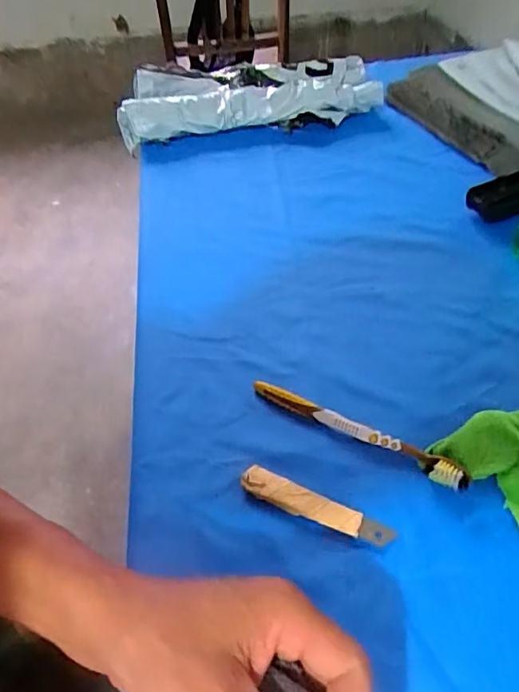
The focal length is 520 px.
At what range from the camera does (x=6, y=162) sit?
2.248m

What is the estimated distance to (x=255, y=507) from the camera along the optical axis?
37.8cm

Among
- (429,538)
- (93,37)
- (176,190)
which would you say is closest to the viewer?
(429,538)

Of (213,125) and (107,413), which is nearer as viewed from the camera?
(213,125)

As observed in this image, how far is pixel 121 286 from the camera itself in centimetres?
150.5

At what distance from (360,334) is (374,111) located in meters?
0.457

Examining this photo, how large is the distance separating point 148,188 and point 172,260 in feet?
0.512

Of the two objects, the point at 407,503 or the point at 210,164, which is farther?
the point at 210,164

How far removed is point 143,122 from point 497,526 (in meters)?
0.702

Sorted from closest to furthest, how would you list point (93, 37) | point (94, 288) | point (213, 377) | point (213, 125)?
point (213, 377)
point (213, 125)
point (94, 288)
point (93, 37)

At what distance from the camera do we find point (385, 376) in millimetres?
453

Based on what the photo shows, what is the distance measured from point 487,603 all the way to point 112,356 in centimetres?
116.3

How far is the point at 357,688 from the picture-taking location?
228mm

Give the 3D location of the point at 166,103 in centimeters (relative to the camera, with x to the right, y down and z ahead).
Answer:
(-13.7, -35.7, 76.6)

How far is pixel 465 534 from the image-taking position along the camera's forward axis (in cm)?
35.5

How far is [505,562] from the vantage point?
13.50 inches

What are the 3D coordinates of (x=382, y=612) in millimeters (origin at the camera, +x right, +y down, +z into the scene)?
(77, 166, 324)

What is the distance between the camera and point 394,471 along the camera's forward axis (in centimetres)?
38.9

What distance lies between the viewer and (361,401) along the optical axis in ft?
1.431

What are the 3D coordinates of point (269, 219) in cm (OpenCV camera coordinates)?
(1.2, -15.6, 64.1)

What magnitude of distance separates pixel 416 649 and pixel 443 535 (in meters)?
0.076

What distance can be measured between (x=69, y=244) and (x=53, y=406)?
0.645 meters

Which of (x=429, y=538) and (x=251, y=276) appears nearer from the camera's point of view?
(x=429, y=538)
